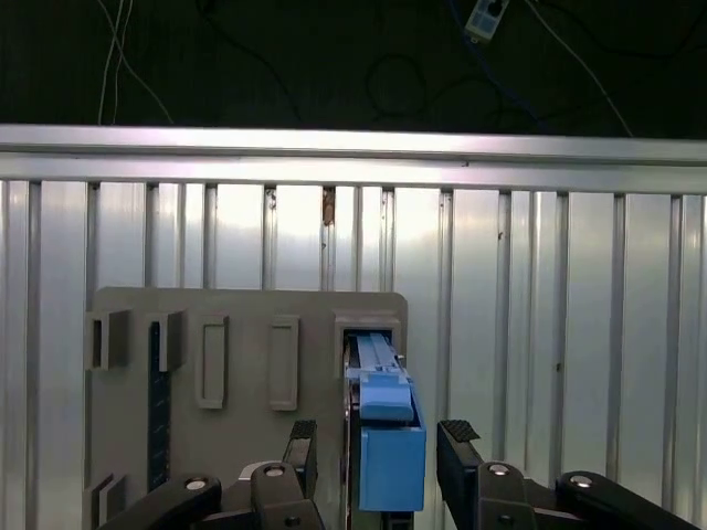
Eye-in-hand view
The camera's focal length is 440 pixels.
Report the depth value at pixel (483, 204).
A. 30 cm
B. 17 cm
A

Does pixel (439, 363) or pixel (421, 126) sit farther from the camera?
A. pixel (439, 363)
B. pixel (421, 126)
B

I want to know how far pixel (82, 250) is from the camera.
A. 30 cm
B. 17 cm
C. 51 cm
A

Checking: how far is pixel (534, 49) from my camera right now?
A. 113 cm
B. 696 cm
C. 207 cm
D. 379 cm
A

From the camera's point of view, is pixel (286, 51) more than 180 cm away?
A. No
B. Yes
A

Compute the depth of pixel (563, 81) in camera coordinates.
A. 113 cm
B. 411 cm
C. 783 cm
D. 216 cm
A

